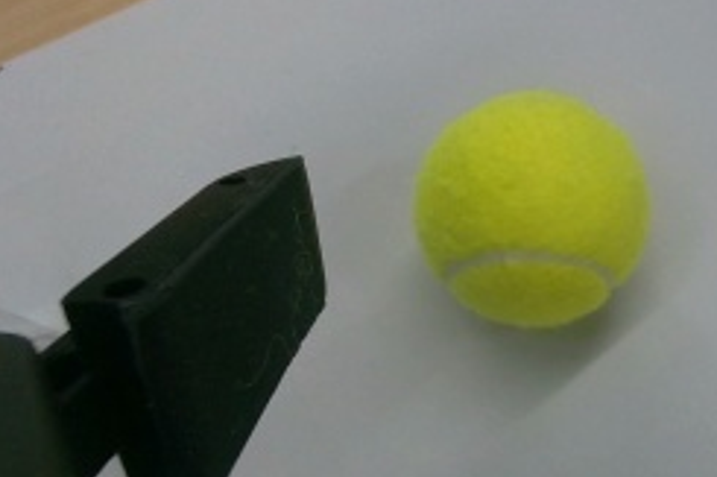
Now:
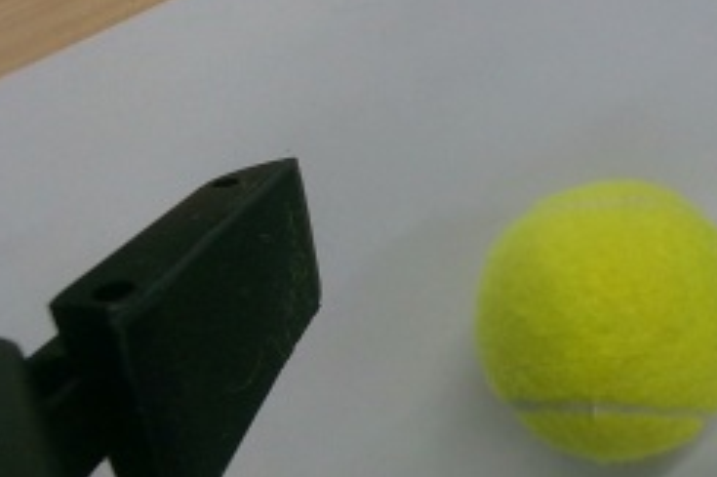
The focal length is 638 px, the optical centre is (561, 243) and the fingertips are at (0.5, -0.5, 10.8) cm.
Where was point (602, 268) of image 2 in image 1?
[508, 140]
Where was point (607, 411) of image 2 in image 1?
[515, 258]
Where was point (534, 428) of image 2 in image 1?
[462, 293]
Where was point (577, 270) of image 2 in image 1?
[489, 143]
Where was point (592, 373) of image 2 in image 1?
[501, 223]
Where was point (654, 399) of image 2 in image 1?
[554, 246]
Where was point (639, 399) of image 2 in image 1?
[541, 245]
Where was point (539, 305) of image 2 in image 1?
[459, 175]
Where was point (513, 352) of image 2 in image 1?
[439, 218]
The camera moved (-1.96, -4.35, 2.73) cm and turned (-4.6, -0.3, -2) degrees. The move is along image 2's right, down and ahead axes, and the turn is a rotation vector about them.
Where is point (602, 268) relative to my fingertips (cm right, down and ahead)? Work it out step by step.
In image 1: (508, 140)
Lens distortion: small
Corrected for the turn = (508, 140) rotated by (4.6, 0.3, 2) degrees = (515, 85)
Disparity in y = 85 - 268 = -183 px
Pixels from centre = 85 - 243 = -158 px
Depth = (focal length * move down - pixels from centre * move ahead) / disparity = (638 * (-4.35) - (-158) * 2.73) / (-183) = (-2775.3 - (-431.34)) / (-183) = -2343.96 / (-183) = 12.8 cm
Right of the camera = (x - centre x) * depth / focal length = (602 - 561) * 12.8 / 638 = 0.8 cm
Down from the camera = (y - centre y) * depth / focal length = (268 - 243) * 12.8 / 638 = 0.5 cm
Offset = (right, down, depth) - fingertips = (0.8, 0.5, 12.8) - (0.5, -0.5, 10.8) = (0.3, 1.0, 2.0) cm
Between the fingers? no
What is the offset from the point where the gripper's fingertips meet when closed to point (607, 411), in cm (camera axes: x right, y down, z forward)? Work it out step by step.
In image 1: (515, 258)
Lens distortion: small
Corrected for the turn = (515, 258) rotated by (4.6, 0.3, 2) degrees = (519, 205)
Disparity in y = 205 - 411 = -206 px
Pixels from centre = 205 - 243 = -38 px
Depth = (focal length * move down - pixels from centre * move ahead) / disparity = (638 * (-4.35) - (-38) * 2.73) / (-206) = (-2775.3 - (-103.74)) / (-206) = -2671.56 / (-206) = 13.0 cm
Right of the camera = (x - centre x) * depth / focal length = (607 - 561) * 13.0 / 638 = 0.9 cm
Down from the camera = (y - centre y) * depth / focal length = (411 - 243) * 13.0 / 638 = 3.4 cm
Offset = (right, down, depth) - fingertips = (0.9, 3.4, 13.0) - (0.5, -0.5, 10.8) = (0.4, 3.9, 2.2) cm
Between the fingers? no
